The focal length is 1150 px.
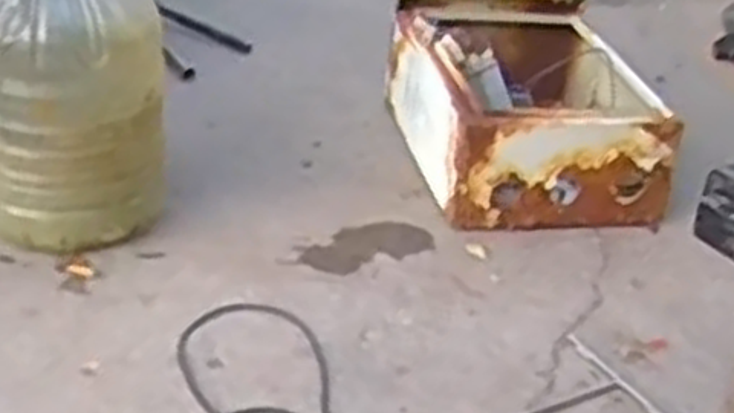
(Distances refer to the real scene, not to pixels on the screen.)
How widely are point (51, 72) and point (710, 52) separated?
1.140 metres

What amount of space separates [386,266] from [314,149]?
0.867ft

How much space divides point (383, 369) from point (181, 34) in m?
0.794

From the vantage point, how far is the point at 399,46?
5.453 ft

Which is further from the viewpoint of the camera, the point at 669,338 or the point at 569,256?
the point at 569,256

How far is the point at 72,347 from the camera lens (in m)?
1.217

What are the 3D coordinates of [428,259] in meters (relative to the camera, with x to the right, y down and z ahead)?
(0.076, 0.064, 1.399)

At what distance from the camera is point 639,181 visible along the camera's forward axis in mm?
1446

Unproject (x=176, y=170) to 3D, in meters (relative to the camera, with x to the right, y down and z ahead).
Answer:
(-0.243, -0.046, 1.500)

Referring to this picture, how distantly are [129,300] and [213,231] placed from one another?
162 mm

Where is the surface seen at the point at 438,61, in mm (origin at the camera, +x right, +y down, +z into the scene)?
(94, -189, 1514)

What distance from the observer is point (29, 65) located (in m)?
1.224

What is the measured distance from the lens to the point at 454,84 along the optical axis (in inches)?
57.18

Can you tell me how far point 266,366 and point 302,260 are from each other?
0.671ft

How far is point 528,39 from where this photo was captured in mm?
1682

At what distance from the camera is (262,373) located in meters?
1.204

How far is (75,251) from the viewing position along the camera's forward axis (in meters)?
1.343

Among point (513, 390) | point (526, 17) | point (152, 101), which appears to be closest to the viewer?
point (513, 390)

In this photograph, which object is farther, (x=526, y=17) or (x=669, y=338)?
(x=526, y=17)

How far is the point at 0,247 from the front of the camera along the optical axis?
1.353 meters

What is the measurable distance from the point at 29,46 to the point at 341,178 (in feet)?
1.509

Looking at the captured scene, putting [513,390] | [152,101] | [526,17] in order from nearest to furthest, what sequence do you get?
[513,390] → [152,101] → [526,17]
